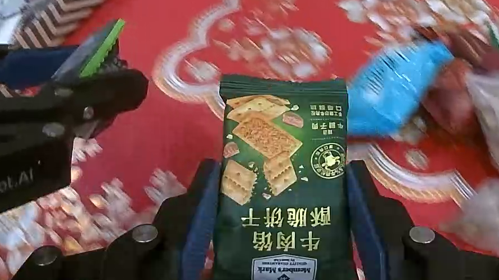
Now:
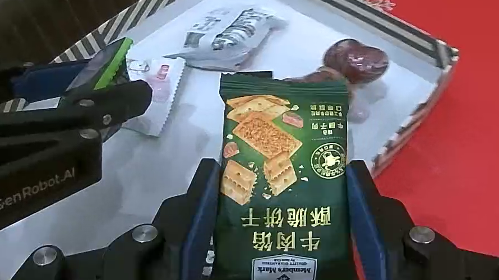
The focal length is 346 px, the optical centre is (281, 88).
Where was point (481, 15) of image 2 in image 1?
out of view
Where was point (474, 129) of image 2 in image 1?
out of view
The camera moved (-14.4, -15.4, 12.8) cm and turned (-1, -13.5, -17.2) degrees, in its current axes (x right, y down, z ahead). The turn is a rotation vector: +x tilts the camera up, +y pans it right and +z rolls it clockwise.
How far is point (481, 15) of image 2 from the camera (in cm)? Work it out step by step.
Same point in image 1: out of view, so can't triangulate
Depth by eye ~ 26.9 cm
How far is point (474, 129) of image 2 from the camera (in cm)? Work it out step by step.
Same point in image 1: out of view, so can't triangulate
Depth by eye ~ 20.0 cm
